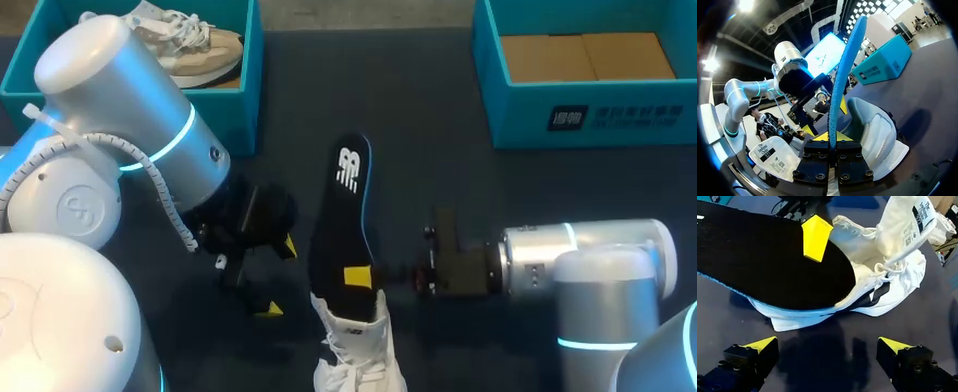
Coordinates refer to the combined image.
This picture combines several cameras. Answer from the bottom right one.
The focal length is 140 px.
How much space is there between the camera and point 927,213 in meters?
0.08

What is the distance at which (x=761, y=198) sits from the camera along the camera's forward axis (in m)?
0.34

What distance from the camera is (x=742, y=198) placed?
0.35 metres

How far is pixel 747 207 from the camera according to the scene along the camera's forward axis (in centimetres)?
32.3

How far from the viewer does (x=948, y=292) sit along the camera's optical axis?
24.1cm

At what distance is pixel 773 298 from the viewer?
0.09 m

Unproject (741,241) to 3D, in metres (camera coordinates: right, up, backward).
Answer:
(-0.059, 0.035, -0.077)

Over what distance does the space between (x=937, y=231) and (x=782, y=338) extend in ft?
6.96

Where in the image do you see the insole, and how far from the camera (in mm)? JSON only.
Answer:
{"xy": [751, 257], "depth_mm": 83}

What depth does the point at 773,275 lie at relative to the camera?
0.308 feet

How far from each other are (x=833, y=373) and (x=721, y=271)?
186 mm

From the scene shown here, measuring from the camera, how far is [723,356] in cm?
17.1

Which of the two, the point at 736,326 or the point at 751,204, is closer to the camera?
the point at 736,326

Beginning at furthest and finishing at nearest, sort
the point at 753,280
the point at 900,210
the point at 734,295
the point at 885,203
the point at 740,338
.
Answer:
1. the point at 885,203
2. the point at 734,295
3. the point at 740,338
4. the point at 900,210
5. the point at 753,280

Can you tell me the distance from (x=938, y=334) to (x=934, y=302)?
0.226 ft

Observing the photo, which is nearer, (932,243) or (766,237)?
(766,237)

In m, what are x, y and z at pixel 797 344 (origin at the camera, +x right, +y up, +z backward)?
(-0.043, -0.075, -0.193)

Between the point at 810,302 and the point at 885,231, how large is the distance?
0.12m
